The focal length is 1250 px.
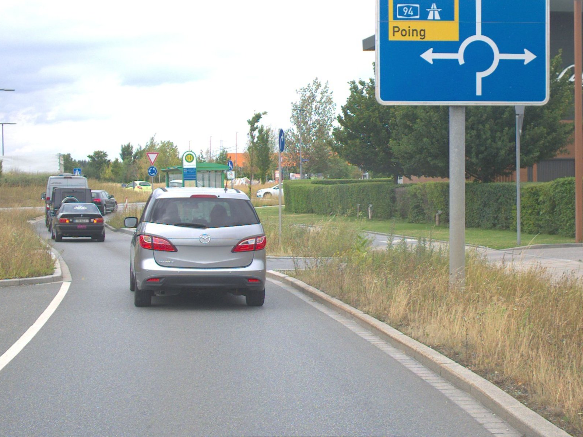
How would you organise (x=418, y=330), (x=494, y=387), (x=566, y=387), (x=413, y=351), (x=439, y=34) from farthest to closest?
(x=439, y=34) > (x=418, y=330) > (x=413, y=351) > (x=494, y=387) > (x=566, y=387)

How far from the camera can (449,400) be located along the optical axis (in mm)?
9328

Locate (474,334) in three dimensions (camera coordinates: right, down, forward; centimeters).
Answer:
(173, 109, 1178)

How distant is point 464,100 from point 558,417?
398 inches

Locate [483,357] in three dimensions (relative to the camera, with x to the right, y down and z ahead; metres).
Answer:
(1.66, 1.19, 10.79)

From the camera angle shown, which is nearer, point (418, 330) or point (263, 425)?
point (263, 425)

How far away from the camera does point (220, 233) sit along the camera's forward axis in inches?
618

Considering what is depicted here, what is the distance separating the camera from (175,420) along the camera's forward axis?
851 centimetres

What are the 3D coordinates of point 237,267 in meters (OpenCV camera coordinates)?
(-0.68, 0.61, 15.75)

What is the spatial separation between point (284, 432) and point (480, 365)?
2.71 m

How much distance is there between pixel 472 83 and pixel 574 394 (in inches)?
392

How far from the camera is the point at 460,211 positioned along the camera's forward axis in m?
40.5

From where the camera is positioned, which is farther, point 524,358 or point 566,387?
point 524,358

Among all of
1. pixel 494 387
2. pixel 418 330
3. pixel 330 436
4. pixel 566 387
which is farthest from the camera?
pixel 418 330

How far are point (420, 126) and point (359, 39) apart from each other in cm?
2190

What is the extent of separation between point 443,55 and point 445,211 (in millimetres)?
25570

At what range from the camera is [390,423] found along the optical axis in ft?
28.1

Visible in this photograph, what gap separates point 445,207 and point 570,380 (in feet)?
113

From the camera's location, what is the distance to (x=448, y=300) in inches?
567

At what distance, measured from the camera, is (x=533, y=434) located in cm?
764

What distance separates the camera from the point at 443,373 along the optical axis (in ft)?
34.8

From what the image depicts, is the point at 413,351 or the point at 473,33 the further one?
the point at 473,33

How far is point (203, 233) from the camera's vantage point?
15.7 m
